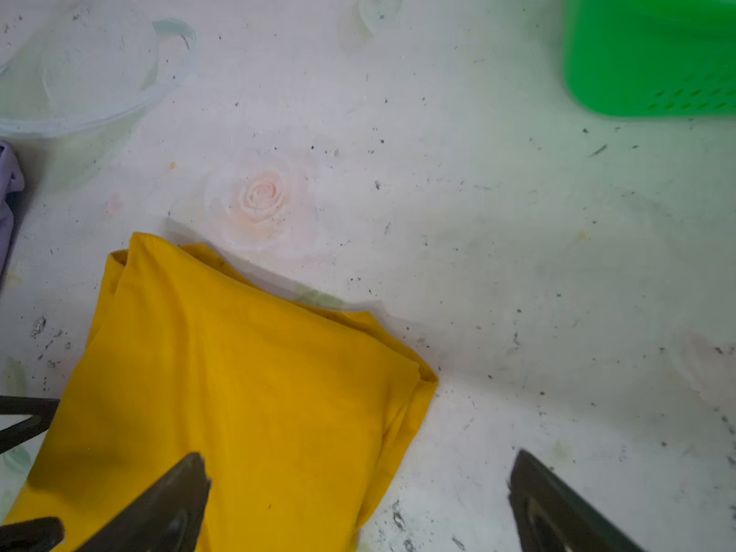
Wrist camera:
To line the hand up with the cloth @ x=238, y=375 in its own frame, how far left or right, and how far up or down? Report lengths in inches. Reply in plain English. It's 2.8 inches left and 1.6 inches down in the gripper's frame.
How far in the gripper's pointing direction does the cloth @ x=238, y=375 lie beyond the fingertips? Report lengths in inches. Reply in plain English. About 3.4 inches.
